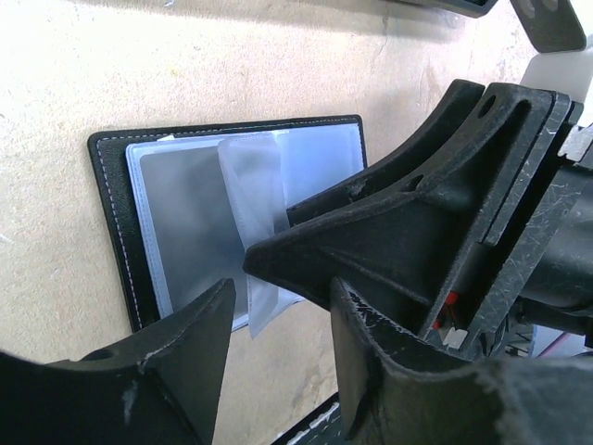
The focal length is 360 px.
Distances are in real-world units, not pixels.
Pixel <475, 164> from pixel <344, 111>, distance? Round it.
approx. 5 inches
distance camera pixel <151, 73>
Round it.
approx. 6 inches
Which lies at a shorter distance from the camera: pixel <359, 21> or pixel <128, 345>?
pixel <128, 345>
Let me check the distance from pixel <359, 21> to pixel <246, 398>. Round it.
approx. 9 inches
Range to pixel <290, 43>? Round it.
approx. 8 inches
